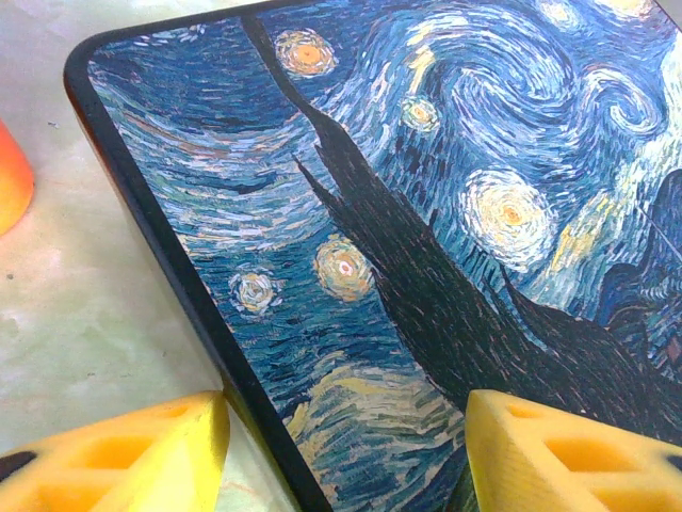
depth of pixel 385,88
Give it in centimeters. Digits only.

12.3

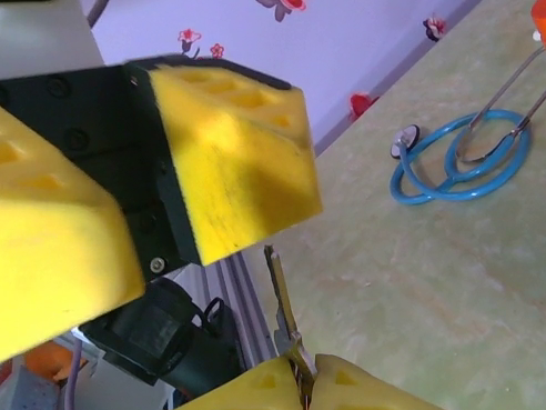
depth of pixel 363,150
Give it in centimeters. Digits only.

58.2

